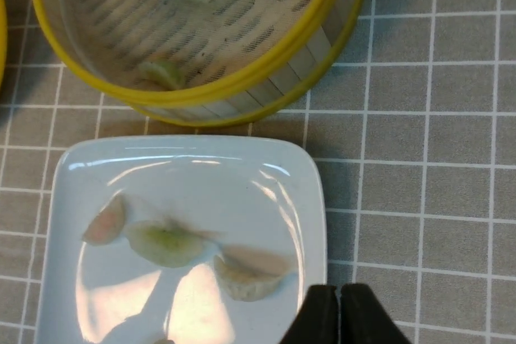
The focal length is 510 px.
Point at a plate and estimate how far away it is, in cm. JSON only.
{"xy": [235, 185], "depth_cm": 40.7}
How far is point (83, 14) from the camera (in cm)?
43.3
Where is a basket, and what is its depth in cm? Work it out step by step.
Pixel: (253, 45)
Edges: (56, 53), (339, 53)
Apparent size = 339 - 56 = 283 px
Physical size ≈ 21.8 cm
Distance = focal length × physical size / apparent size = 510 × 21.8 / 283 = 39.3 cm
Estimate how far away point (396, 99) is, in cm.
39.6
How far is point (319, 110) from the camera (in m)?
0.410
